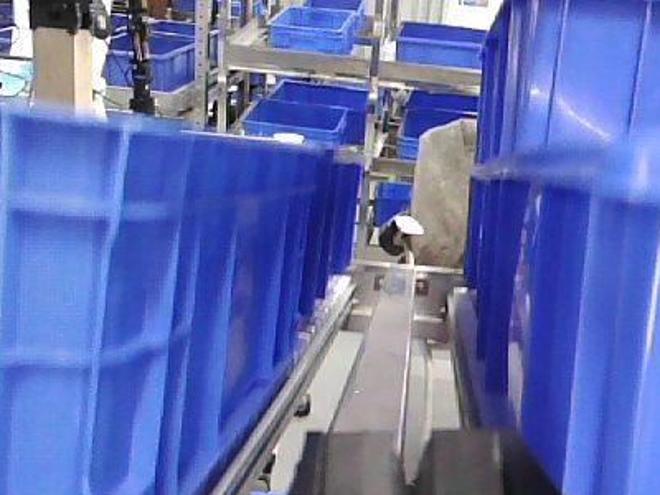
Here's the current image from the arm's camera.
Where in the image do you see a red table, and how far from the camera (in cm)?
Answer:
No red table visible.
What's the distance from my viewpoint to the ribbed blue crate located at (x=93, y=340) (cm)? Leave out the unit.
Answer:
26.8
